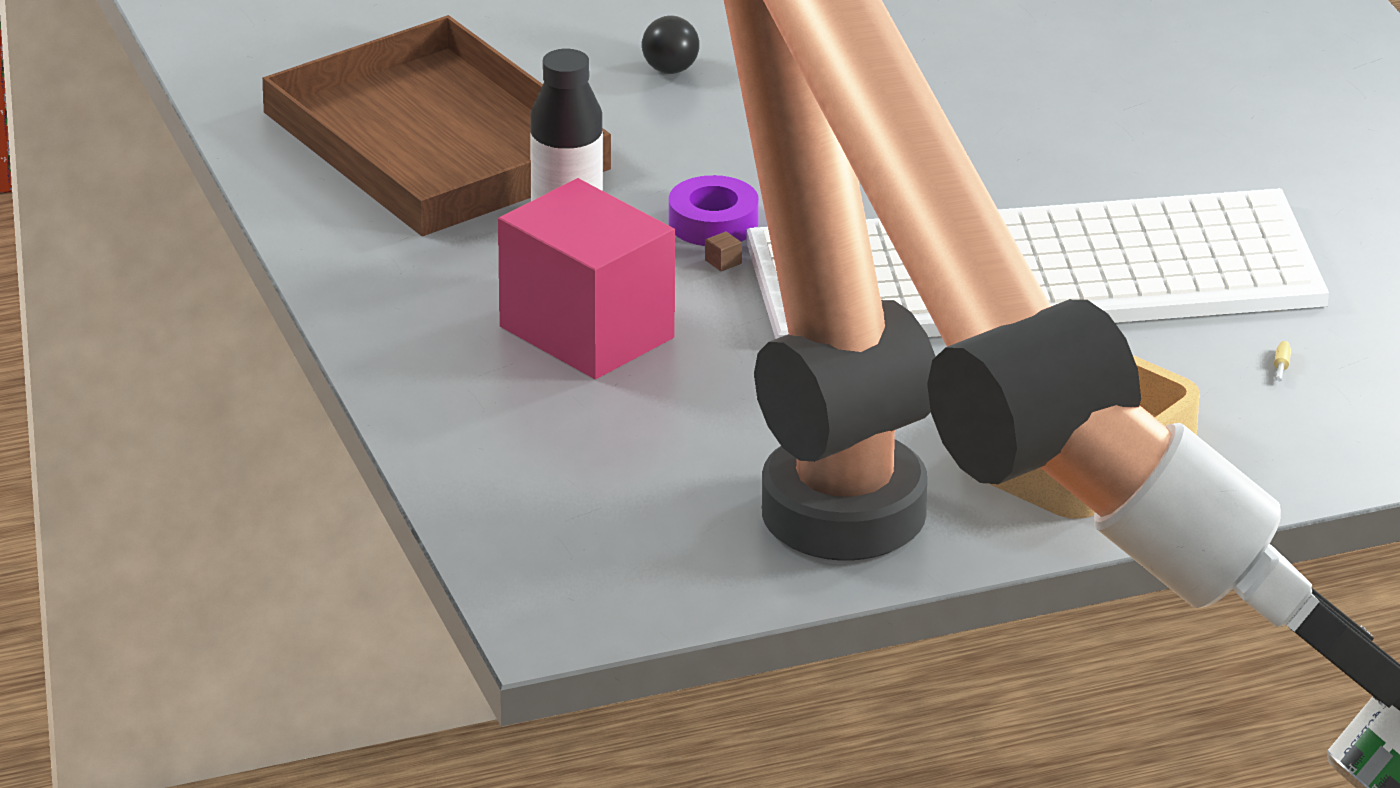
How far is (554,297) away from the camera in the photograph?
3.703m

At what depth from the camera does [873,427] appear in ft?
11.499

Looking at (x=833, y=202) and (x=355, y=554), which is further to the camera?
(x=355, y=554)

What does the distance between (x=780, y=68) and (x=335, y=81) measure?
63.9 cm

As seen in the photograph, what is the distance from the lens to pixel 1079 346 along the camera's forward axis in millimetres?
3065

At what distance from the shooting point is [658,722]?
4966 mm

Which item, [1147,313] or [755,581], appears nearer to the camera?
[755,581]

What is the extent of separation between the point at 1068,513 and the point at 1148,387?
5.04 inches

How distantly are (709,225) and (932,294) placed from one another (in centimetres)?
71.0

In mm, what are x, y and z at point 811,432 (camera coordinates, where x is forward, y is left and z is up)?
(3497, -66, -23)

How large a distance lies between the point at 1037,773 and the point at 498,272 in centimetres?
123.5

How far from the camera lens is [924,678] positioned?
197.71 inches

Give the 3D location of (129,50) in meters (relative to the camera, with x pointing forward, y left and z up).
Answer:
(4.094, 0.397, 0.239)

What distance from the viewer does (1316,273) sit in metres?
3.792

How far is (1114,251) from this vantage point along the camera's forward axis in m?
3.808

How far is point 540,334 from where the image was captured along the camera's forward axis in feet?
12.235

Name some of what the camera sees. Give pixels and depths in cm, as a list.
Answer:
- plug (1282, 359): 371.6 cm

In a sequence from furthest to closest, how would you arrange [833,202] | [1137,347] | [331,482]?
[331,482]
[1137,347]
[833,202]
